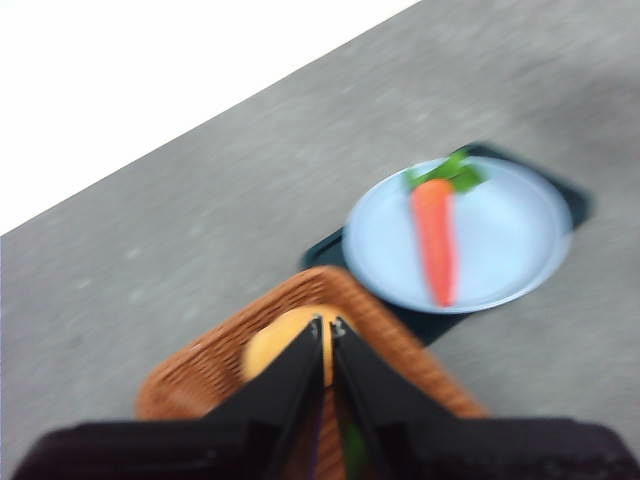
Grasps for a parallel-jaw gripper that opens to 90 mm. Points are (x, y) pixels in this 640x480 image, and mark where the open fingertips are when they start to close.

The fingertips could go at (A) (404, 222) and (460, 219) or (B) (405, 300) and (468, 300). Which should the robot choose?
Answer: A

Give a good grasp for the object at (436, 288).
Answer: [[406, 232], [462, 229]]

